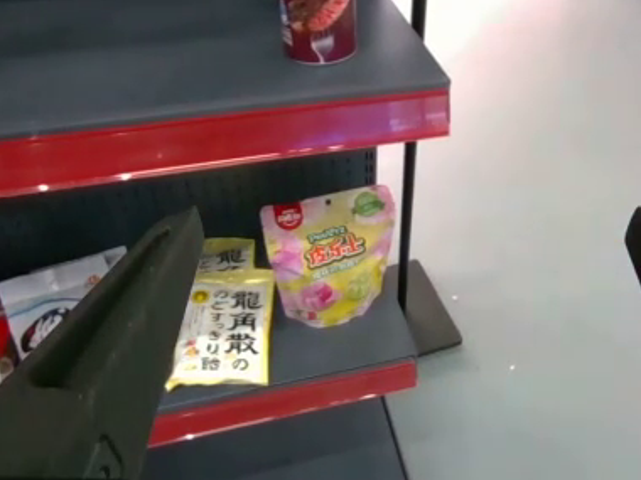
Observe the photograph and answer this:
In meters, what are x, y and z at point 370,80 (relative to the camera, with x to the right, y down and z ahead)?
(0.044, -0.138, 0.478)

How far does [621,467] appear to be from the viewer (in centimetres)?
121.1

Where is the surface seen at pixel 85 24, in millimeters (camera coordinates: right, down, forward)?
(-239, -221, 592)

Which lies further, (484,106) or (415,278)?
(484,106)

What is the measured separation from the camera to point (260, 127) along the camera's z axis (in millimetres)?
457

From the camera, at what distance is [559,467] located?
1.22 meters

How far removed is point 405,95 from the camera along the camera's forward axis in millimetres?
470

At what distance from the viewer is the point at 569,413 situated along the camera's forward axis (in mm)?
1311

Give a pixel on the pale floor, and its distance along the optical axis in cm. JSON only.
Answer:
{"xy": [592, 144], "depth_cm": 209.7}

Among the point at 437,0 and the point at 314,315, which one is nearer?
the point at 314,315

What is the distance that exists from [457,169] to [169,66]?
64.19 inches

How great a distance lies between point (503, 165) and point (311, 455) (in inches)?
51.94

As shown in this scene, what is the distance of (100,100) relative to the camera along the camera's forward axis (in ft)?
1.52

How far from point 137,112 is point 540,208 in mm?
1666

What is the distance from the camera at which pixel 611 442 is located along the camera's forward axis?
1254 mm

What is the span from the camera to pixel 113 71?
0.50 meters

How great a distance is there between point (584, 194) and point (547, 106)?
1.819 feet

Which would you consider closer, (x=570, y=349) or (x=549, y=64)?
(x=570, y=349)
